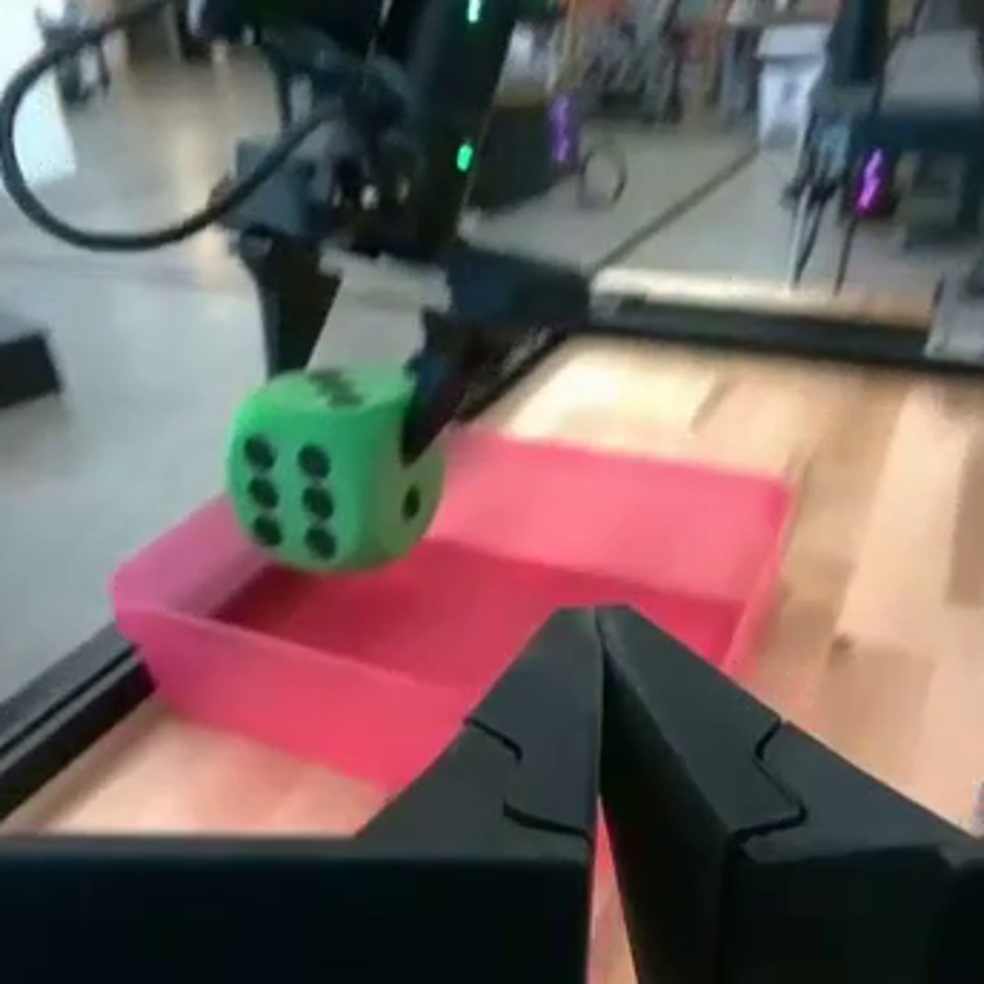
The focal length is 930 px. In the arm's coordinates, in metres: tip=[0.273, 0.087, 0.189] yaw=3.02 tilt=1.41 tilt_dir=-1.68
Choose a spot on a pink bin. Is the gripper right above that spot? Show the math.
Pink bin: at (341, 667)
Where the gripper would land: below the picture
Error right in the picture ≈ -0.086 m
Error up in the picture ≈ 0.175 m
Picture right, in the arm's axes = (cos(yaw), sin(yaw)) = (cos(3.02), sin(3.02)) = (-0.993, 0.121)
Picture up, in the arm's axes = (-sin(yaw), cos(yaw)) = (-0.121, -0.993)
Move = error right · picture right + error up · picture up = -0.086 · (-0.993, 0.121) + 0.175 · (-0.121, -0.993) = (0.064, -0.184) m
New position = tip + move = (0.273, 0.087) + (0.064, -0.184) = (0.337, -0.097) m
Distance to move = √(0.064² + (-0.184)²) = 0.195 m
Lined up (within 0.02 m)? 0.195 ≥ 0.02, so no
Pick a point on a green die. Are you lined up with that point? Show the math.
Green die: at (336, 502)
Where the gripper would land: below the picture
Error right in the picture ≈ -0.098 m
Error up in the picture ≈ 0.258 m
Picture right, in the arm's axes = (cos(yaw), sin(yaw)) = (cos(3.02), sin(3.02)) = (-0.993, 0.121)
Picture up, in the arm's axes = (-sin(yaw), cos(yaw)) = (-0.121, -0.993)
Move = error right · picture right + error up · picture up = -0.098 · (-0.993, 0.121) + 0.258 · (-0.121, -0.993) = (0.066, -0.268) m
New position = tip + move = (0.273, 0.087) + (0.066, -0.268) = (0.339, -0.181) m
Distance to move = √(0.066² + (-0.268)²) = 0.276 m
Lined up (within 0.02 m)? 0.276 ≥ 0.02, so no
